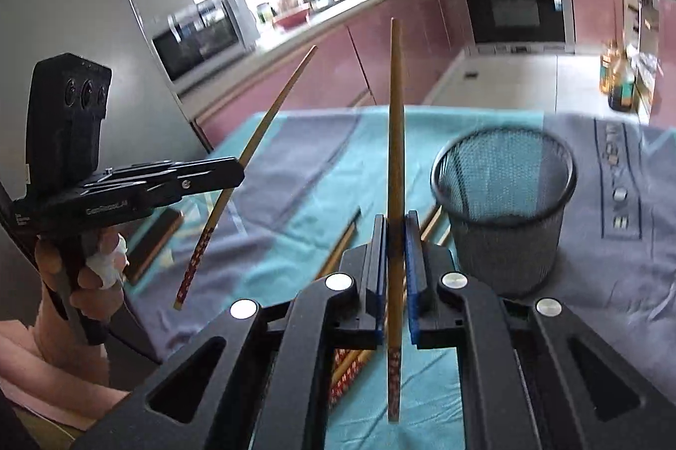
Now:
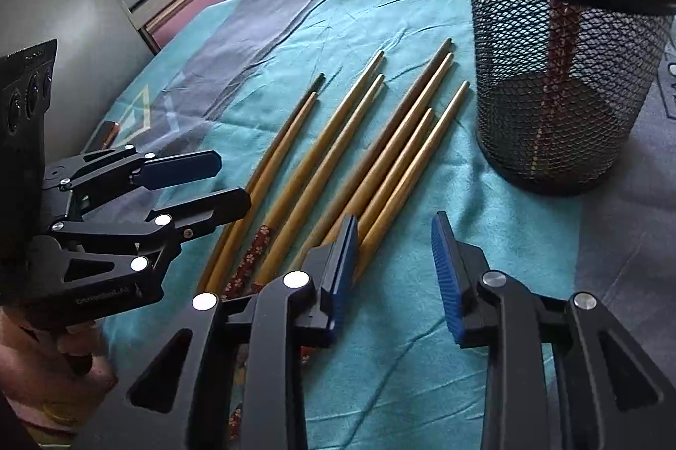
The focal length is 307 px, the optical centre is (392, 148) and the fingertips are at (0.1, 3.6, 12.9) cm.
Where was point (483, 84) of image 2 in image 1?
[458, 232]
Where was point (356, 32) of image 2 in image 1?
[383, 171]
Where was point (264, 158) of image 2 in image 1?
[320, 268]
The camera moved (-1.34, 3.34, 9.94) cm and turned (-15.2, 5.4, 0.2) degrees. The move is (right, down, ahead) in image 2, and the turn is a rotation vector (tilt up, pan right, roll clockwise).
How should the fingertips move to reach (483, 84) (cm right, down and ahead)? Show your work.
In image 1: (458, 232)
Lens distortion: too large to triangulate
Depth ≈ 11.8 cm
Right of the camera ≈ 3.7 cm
Down from the camera ≈ -2.6 cm
From the fingertips = (right, down, depth) - fingertips = (3.7, -2.6, 11.8) - (0.1, 3.6, 12.9) = (3.6, -6.2, -1.1) cm
Between the fingers? no
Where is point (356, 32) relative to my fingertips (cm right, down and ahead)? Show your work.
In image 1: (383, 171)
Lens distortion: too large to triangulate
Depth ≈ 24.6 cm
Right of the camera ≈ -3.1 cm
Down from the camera ≈ -10.0 cm
From the fingertips = (right, down, depth) - fingertips = (-3.1, -10.0, 24.6) - (0.1, 3.6, 12.9) = (-3.2, -13.6, 11.7) cm
Between the fingers? no
